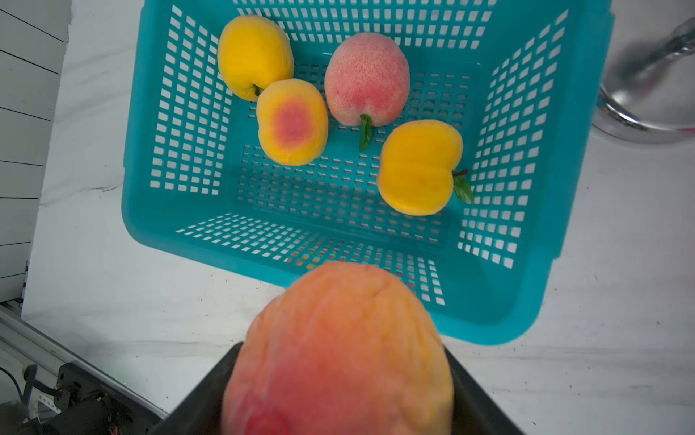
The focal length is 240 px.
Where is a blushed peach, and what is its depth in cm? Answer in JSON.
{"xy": [339, 357], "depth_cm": 6.2}
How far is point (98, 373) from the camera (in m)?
0.387
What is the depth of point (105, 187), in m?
0.377
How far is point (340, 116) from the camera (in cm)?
23.9
